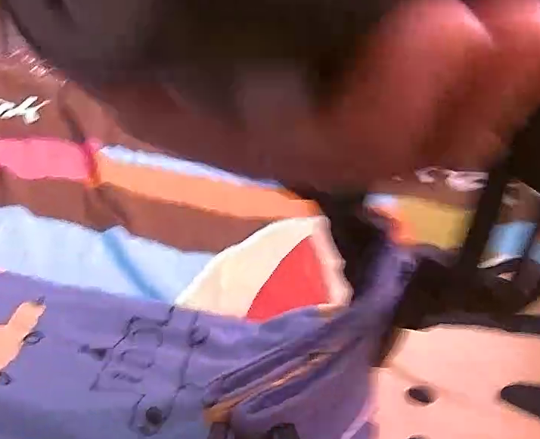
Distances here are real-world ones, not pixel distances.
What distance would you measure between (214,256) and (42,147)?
0.832 ft

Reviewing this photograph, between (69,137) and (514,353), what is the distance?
450mm

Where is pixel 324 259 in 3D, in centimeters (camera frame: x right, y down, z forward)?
(3.6, 2.7, 37.5)

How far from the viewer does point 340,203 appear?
0.642 ft

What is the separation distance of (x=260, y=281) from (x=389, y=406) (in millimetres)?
119

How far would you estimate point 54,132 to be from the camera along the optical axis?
556 millimetres

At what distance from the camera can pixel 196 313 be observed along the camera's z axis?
29.7 centimetres

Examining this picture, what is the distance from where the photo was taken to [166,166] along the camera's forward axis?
492 millimetres

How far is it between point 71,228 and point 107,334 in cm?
12.8

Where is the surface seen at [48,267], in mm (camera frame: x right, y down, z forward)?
(-137, 27, 330)

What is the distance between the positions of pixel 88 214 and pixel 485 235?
30.3 cm

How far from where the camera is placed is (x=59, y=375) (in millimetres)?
237

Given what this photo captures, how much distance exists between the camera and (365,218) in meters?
0.20

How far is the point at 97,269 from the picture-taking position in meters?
0.34

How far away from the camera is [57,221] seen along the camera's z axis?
15.08 inches

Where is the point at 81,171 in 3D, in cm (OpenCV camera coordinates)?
(-16.2, -4.4, 46.9)

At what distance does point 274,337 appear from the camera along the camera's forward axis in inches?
11.22
